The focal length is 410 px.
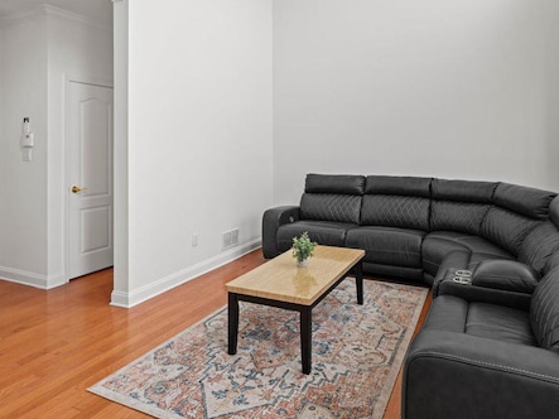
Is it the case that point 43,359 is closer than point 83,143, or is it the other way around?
point 43,359

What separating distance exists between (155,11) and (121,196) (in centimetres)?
164

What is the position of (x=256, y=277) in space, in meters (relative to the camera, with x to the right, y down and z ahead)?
(-0.15, 0.45, 2.76)

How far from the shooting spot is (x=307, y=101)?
554cm

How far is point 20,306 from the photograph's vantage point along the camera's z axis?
3575 millimetres

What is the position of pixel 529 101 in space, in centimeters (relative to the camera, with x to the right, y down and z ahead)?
(270, -116, 432)

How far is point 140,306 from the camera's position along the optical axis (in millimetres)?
3519

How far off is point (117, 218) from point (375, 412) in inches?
101

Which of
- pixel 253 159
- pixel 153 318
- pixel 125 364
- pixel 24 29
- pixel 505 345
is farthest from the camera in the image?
pixel 253 159

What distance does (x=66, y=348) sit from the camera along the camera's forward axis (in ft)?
9.03

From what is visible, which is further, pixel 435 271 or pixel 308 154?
pixel 308 154

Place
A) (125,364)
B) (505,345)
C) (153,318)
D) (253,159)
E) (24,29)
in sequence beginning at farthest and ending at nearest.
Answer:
(253,159), (24,29), (153,318), (125,364), (505,345)

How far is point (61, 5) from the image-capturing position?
3961 mm

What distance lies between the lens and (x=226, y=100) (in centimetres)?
475

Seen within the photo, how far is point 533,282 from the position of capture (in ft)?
7.14

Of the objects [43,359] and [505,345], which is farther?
[43,359]

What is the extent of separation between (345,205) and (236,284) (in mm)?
2491

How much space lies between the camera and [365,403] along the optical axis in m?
2.07

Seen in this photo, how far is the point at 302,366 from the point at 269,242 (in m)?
2.34

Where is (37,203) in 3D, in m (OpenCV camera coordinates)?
(-2.36, -0.06, 4.17)

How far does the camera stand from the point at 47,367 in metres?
2.52

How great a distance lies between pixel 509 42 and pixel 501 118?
2.66 ft

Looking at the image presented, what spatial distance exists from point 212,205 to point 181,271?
2.81 ft
